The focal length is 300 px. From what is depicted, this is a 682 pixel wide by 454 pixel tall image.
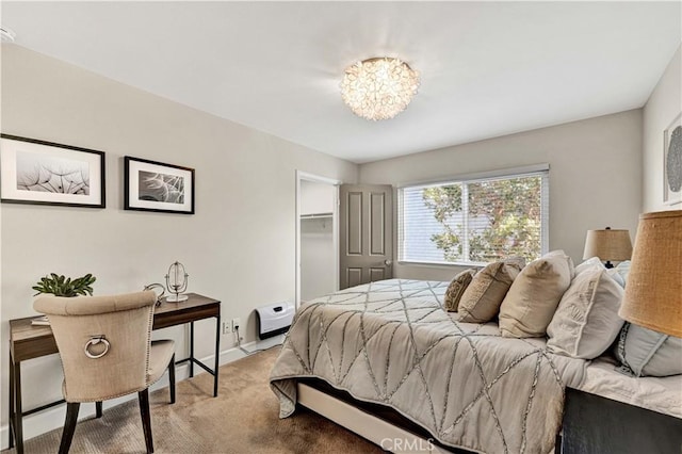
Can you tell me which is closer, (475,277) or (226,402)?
(475,277)

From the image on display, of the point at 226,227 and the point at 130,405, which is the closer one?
the point at 130,405

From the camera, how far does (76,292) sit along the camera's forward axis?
183 centimetres

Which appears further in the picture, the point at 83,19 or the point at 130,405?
the point at 130,405

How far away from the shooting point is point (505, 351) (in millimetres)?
1393

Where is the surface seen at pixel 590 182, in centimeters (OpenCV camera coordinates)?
(249, -44, 299)

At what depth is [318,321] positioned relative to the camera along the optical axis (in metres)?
2.08

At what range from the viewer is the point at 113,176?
7.46 ft

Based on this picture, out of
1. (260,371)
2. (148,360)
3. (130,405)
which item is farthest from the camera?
(260,371)

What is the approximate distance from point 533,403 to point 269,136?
10.7ft

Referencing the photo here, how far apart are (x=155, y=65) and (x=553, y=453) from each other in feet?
9.93

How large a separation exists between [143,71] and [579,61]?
9.86 feet

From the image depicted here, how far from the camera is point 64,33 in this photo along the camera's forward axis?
1741 millimetres

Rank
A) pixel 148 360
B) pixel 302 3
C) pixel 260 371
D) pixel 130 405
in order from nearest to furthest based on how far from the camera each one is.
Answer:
pixel 302 3 → pixel 148 360 → pixel 130 405 → pixel 260 371

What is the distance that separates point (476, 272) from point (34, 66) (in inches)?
126

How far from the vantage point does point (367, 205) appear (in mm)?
4453

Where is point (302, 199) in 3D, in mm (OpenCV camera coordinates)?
(-677, -473, 5230)

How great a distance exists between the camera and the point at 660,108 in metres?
2.25

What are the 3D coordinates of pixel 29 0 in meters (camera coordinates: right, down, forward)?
(-1.53, -1.11, 1.48)

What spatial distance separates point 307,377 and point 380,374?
0.58 m

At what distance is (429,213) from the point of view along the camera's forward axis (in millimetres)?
4168

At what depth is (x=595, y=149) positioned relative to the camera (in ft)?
9.74

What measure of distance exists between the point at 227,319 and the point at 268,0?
2.69 meters
